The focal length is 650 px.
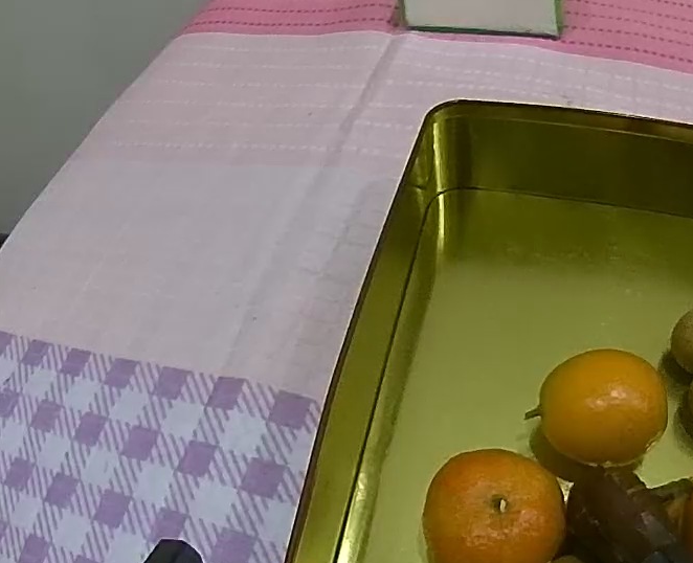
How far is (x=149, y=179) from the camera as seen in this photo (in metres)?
0.319

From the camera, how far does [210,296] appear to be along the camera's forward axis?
0.259 metres

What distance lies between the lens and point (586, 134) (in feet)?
0.759

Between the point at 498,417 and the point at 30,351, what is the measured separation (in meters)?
0.197

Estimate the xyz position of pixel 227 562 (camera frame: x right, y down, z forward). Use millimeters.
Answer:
(-39, 87, 189)

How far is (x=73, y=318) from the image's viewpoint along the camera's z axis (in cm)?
26.7

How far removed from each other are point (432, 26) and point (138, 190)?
0.635 ft

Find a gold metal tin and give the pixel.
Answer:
[418,252]

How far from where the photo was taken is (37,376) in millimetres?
251

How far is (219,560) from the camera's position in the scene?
0.620ft

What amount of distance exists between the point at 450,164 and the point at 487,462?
0.133m

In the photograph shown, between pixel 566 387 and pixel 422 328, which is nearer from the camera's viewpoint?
pixel 566 387

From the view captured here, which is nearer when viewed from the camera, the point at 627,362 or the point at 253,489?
the point at 627,362

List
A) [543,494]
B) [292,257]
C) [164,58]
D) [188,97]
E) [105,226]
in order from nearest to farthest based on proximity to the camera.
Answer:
[543,494], [292,257], [105,226], [188,97], [164,58]

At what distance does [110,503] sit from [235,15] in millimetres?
343

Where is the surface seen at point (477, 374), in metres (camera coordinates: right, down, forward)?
(0.044, 0.031, 0.215)

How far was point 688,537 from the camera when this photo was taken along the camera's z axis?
15.0 cm

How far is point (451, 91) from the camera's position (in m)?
0.325
